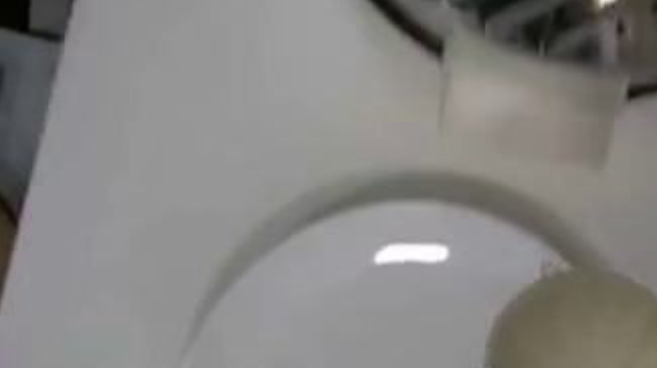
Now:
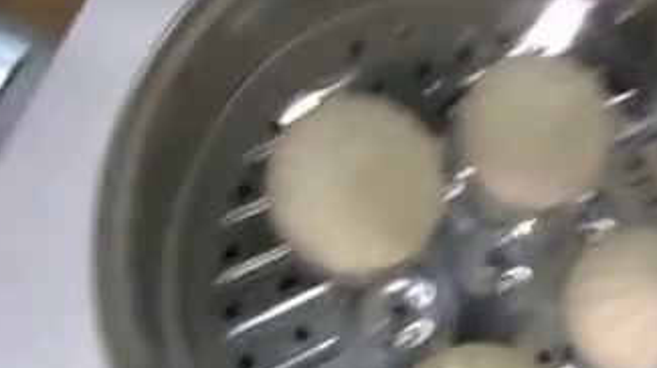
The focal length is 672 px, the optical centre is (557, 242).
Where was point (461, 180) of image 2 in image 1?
out of view
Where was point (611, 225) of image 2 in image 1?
out of view
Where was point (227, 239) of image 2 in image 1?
out of view
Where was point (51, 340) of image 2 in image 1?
out of view
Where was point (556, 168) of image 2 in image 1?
out of view
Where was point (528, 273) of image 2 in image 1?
out of view
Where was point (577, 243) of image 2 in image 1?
out of view
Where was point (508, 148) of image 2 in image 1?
out of view
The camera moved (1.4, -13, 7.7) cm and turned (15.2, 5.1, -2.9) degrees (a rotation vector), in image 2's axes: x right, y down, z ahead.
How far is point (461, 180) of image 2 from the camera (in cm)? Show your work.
Match in image 1: out of view, so can't triangulate
Estimated depth ≈ 32.6 cm
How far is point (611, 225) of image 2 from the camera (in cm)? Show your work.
Match in image 1: out of view, so can't triangulate
Estimated depth ≈ 34.4 cm
